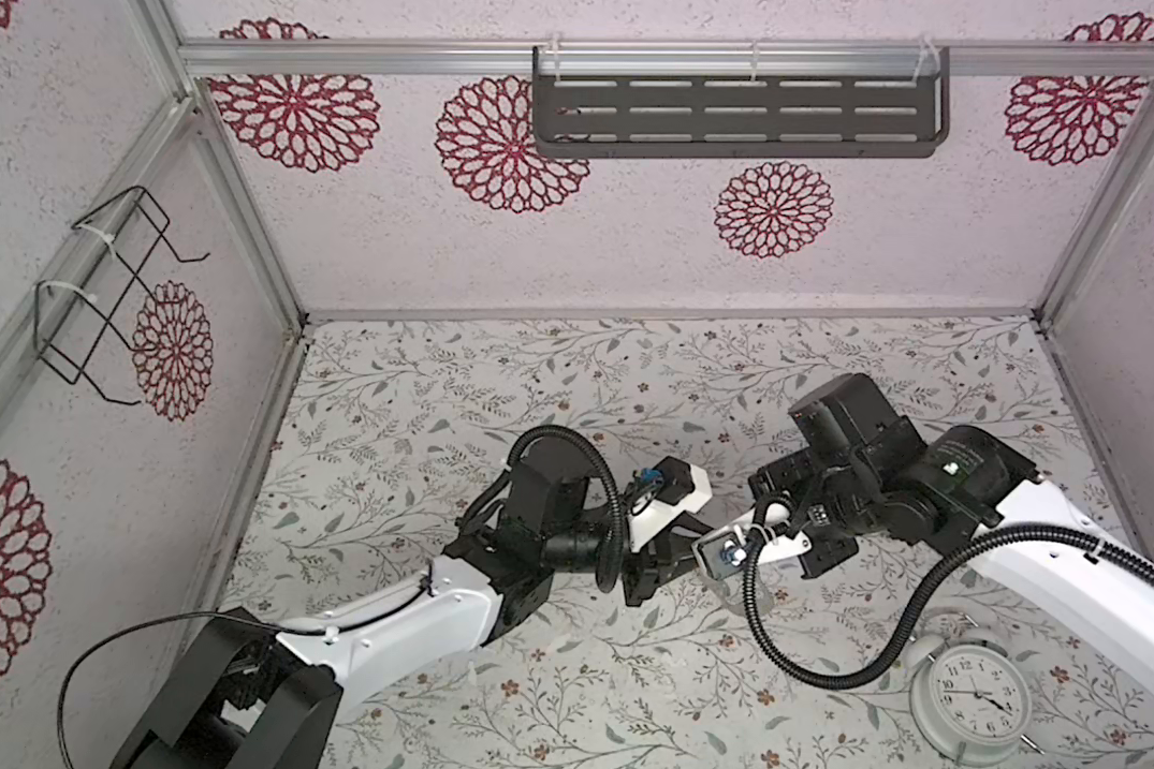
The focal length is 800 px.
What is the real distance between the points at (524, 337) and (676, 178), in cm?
32.9
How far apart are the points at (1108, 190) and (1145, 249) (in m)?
0.098
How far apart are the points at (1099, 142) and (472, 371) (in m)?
0.917
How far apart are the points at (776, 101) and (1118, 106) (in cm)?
45.5
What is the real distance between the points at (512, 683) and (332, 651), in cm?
43.4
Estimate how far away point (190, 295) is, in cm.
101.3
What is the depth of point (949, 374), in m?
1.169
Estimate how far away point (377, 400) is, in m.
1.137
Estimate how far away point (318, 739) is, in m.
0.456
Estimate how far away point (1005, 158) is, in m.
1.083
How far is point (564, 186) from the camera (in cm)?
110.7
